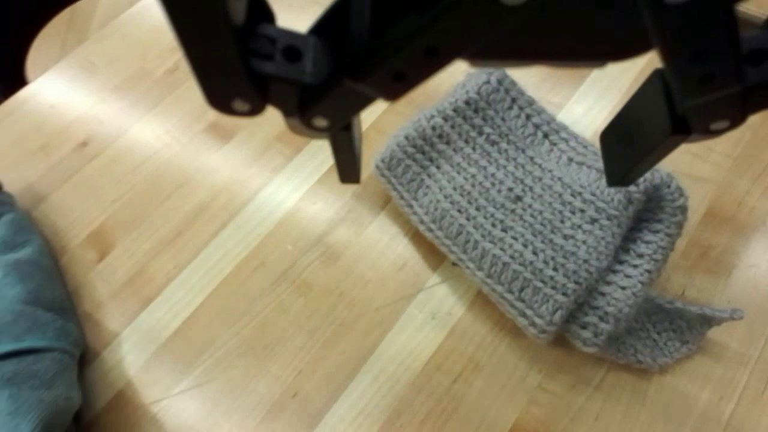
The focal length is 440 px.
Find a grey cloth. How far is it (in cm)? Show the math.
Location: (516, 203)
Opposite edges: (441, 102), (695, 348)
Span in pixels = sqrt((695 - 441)^2 + (348 - 102)^2) = 354 px
True span ≈ 17.3 cm
Distance = focal length * true span / span in pixels = 440 * 17.3 / 354 = 21.5 cm
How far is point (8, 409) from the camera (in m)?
0.197
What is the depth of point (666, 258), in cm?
20.8
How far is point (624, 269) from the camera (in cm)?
20.5
